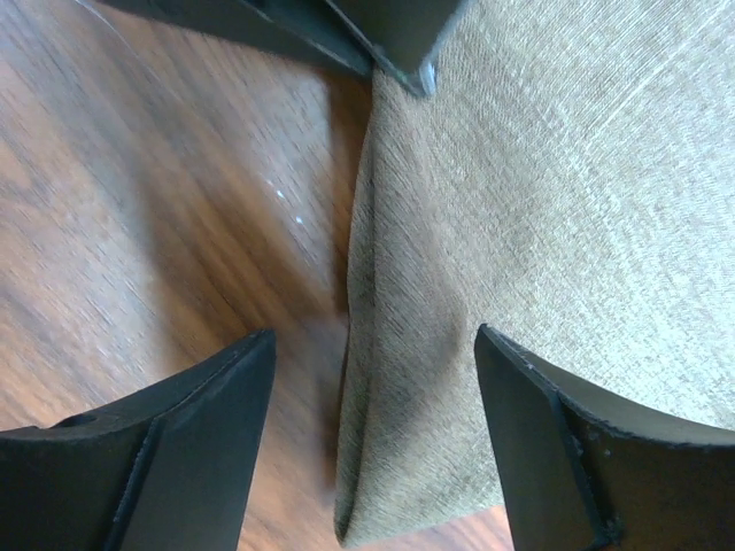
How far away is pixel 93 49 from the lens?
11.4 cm

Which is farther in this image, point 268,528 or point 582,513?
point 268,528

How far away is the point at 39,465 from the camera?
0.049 metres

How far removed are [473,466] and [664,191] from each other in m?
0.130

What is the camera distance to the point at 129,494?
66 millimetres

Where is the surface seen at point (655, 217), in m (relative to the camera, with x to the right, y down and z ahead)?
(0.107, -0.025, 0.172)

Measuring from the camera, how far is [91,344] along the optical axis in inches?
5.44

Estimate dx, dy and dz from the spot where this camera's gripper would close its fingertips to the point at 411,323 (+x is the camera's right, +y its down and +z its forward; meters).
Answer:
(0.013, -0.004, 0.005)

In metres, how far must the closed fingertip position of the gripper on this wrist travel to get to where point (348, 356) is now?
0.016

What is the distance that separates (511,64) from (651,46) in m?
0.051

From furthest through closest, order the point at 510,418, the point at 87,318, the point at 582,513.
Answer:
the point at 87,318, the point at 510,418, the point at 582,513

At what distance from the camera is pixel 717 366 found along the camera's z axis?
0.697 ft

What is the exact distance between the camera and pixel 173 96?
122mm

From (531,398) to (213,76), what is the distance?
11.6 cm

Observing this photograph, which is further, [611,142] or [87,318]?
[611,142]

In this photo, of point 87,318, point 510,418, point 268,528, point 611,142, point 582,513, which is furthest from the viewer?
point 268,528

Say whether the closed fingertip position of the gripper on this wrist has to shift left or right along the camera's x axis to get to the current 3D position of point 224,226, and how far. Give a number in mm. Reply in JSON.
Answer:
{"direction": "left", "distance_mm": 45}

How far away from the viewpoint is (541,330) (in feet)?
0.577

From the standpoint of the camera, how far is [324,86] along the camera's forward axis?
0.130 metres

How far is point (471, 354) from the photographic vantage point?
167 millimetres

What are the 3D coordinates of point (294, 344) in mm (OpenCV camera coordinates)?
(-28, 21, 156)

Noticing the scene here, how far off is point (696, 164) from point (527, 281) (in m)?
0.079

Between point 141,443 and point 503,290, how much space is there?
0.424 feet

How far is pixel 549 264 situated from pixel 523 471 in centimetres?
8.6

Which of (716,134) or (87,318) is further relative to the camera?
(716,134)

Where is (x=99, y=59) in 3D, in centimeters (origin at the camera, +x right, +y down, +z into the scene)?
(-7.1, -5.7, 11.5)

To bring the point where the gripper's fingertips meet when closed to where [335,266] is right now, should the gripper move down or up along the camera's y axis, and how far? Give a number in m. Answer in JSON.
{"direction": "up", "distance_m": 0.023}
